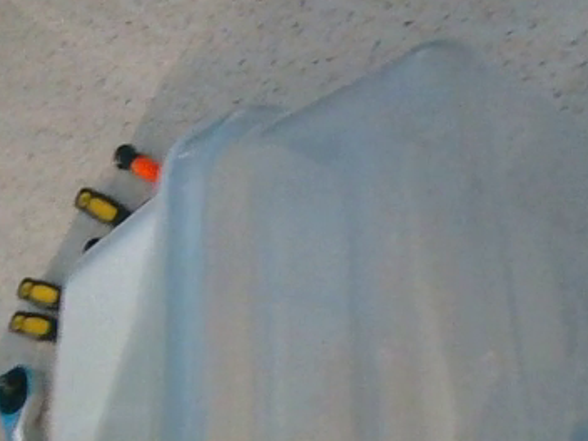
[INFO] depth at the spot at pixel (532,67): 27.6 cm
[INFO] closer one (the spot at pixel (65,52), the spot at pixel (20,405)): The spot at pixel (20,405)
[INFO] the spot at pixel (149,151) distance from lens: 39.9 cm
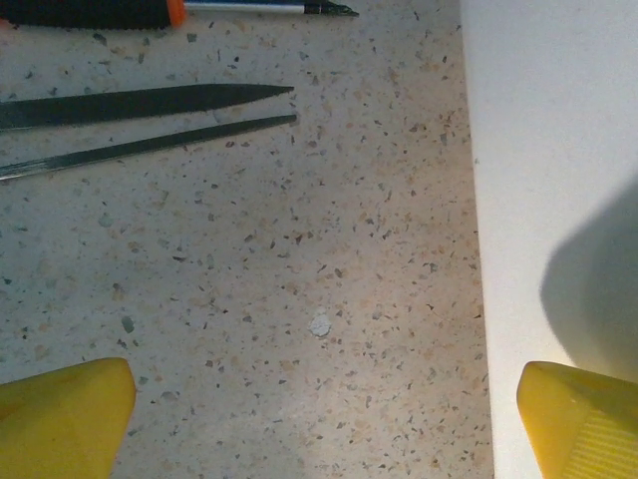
[INFO] depth at the spot at pixel (405,131): 13.6 cm
[INFO] the spot at pixel (456,194) distance from lens: 14.3 cm
